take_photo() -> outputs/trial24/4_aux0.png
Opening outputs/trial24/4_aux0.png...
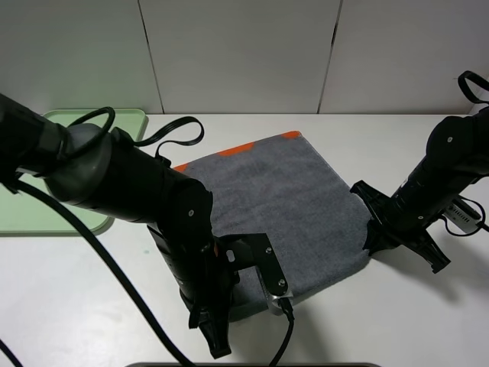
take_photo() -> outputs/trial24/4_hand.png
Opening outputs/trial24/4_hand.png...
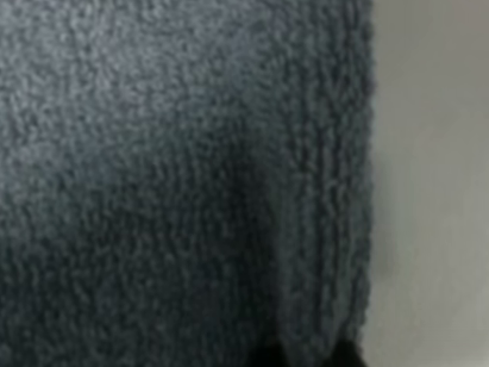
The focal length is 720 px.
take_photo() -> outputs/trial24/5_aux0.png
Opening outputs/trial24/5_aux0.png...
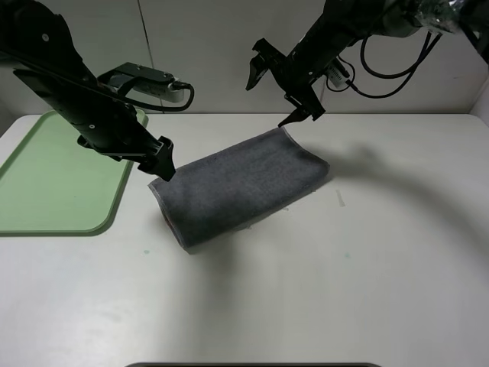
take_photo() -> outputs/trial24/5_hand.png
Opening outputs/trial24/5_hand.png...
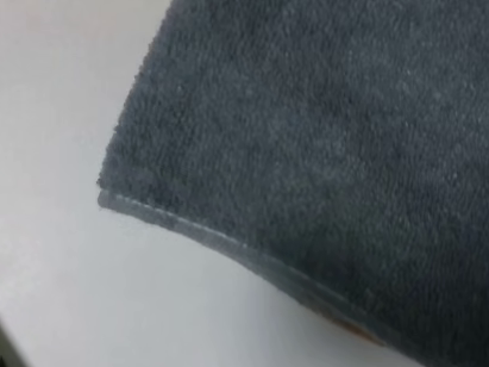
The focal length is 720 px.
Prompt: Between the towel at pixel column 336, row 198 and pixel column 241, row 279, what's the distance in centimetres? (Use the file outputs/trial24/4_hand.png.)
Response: Straight line: 2.0 cm.

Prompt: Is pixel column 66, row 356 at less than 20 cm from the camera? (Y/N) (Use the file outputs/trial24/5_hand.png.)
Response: N

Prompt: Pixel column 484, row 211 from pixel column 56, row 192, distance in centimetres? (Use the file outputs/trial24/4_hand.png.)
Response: Approximately 6.7 cm.

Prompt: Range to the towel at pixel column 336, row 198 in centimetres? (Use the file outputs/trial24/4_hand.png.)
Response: Somewhere near 10.9 cm.

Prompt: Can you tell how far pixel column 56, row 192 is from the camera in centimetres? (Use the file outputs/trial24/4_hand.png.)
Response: Pixel column 56, row 192 sits about 10.7 cm away.

